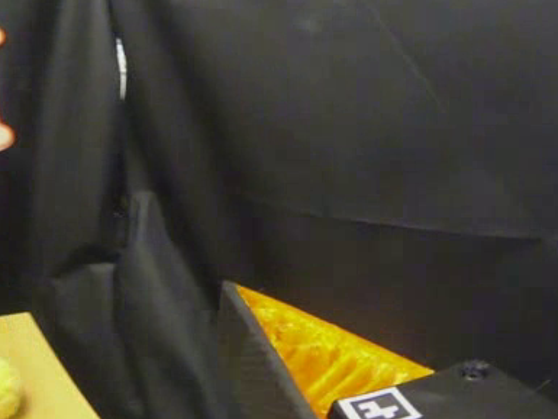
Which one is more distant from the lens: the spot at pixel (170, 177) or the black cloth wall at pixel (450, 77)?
spot at pixel (170, 177)
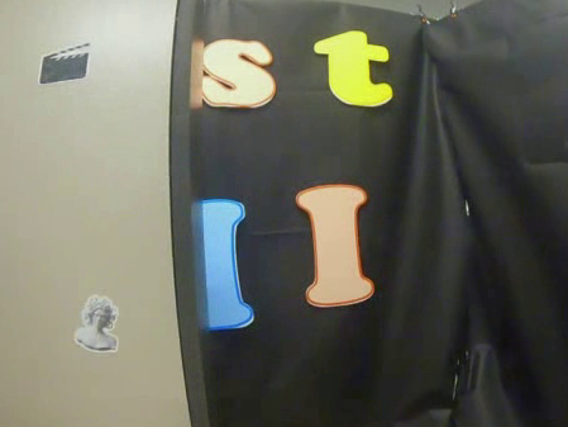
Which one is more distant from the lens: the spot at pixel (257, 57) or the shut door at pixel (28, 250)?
spot at pixel (257, 57)
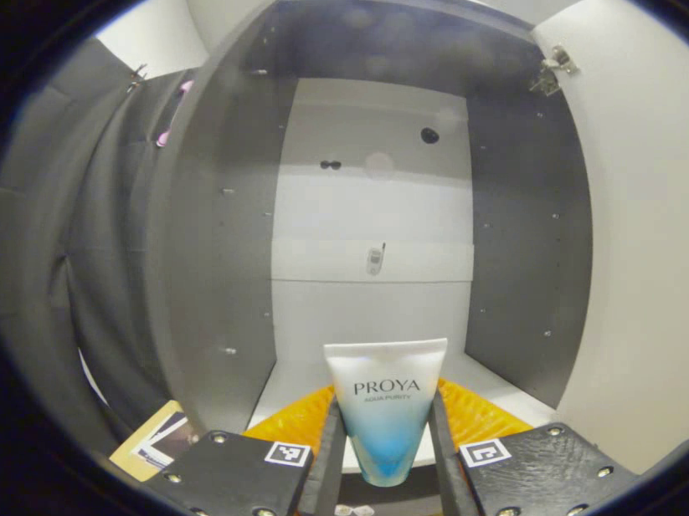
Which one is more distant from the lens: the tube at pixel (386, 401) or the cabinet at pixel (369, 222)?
cabinet
